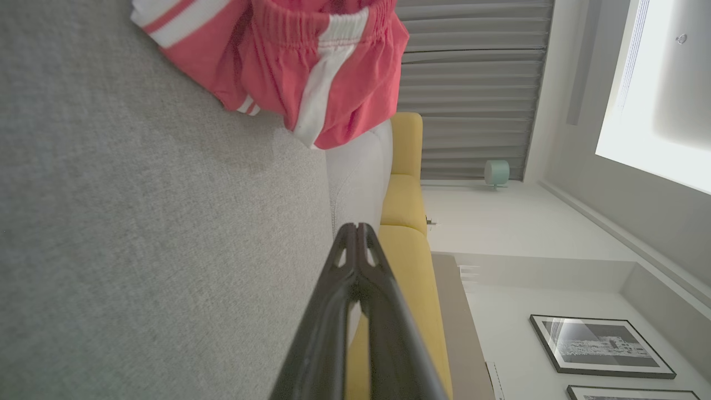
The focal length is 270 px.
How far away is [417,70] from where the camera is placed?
10.917ft

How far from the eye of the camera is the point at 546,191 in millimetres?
3247

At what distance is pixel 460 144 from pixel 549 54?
1358mm

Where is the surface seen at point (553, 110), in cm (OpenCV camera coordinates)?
(238.1, -123.5, 319.8)

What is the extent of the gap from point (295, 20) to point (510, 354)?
192.5 cm

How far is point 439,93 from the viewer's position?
338.9cm

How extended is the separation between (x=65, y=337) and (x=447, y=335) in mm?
1496

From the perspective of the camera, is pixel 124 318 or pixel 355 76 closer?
pixel 124 318

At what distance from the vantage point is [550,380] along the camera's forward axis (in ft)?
4.534

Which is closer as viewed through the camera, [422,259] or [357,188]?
[357,188]

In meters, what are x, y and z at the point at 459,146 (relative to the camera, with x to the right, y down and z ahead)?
(1.384, -0.885, 3.618)

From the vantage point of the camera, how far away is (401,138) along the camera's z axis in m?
2.825

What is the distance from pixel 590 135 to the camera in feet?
8.891

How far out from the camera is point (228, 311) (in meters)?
0.172

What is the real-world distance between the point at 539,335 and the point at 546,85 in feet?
9.563

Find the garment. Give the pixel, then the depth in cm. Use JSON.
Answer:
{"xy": [310, 60], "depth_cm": 13.1}

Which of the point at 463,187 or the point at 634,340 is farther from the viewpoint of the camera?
the point at 463,187

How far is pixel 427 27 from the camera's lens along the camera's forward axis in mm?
3120
